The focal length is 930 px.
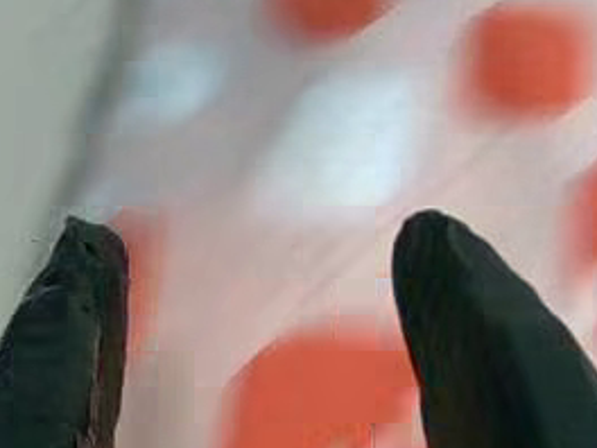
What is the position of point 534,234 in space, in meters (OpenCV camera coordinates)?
(0.053, 0.002, 0.221)

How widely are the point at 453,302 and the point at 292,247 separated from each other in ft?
0.467

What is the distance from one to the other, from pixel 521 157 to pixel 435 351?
0.144m

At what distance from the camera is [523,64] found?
24.7 centimetres

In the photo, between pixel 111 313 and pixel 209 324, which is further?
pixel 209 324

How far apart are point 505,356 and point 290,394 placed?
140 millimetres

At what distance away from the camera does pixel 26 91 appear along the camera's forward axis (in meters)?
0.471

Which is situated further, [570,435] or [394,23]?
[394,23]

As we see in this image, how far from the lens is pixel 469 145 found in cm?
23.7

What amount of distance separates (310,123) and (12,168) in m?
0.240

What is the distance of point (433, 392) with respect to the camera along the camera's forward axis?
9.5 centimetres

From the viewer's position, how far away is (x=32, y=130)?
1.496 ft

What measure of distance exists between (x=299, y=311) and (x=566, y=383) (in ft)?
0.486

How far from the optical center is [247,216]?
0.804ft

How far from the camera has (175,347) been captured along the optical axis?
233 mm

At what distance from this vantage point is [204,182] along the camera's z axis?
25.8 centimetres

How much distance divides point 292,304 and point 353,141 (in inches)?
1.89

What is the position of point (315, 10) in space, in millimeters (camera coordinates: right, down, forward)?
(5, -63, 276)

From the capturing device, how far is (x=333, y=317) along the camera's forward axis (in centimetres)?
22.2

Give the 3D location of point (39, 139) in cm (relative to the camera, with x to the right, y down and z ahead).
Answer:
(-13.0, -4.2, 45.3)

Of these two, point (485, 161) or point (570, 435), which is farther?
point (485, 161)
